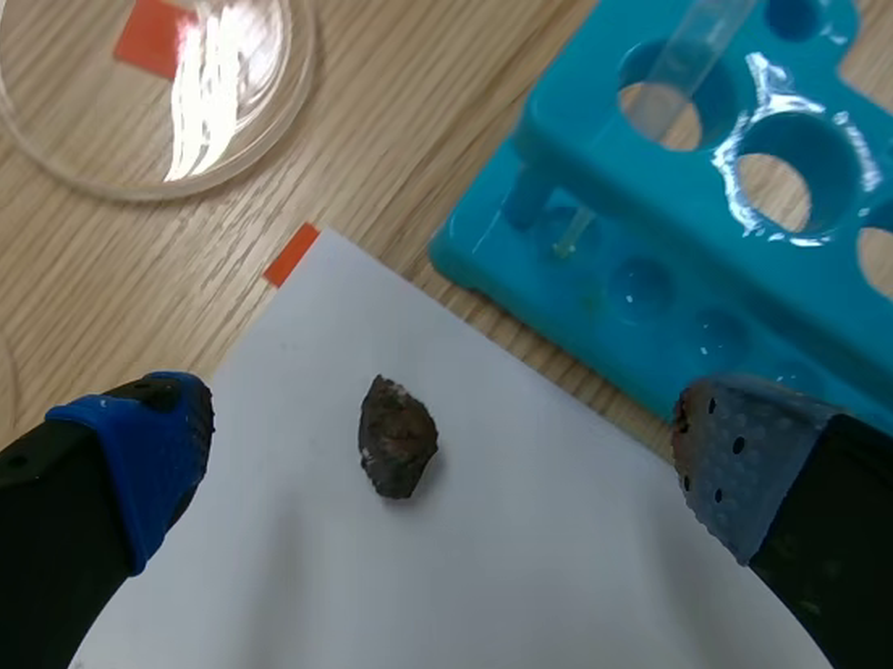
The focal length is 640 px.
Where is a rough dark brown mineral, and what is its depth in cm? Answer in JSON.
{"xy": [398, 427], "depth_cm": 14.1}
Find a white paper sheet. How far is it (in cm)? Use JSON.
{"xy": [537, 618], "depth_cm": 15.6}
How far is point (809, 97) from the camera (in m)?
0.096
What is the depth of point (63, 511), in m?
0.078
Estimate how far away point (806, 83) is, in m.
0.096
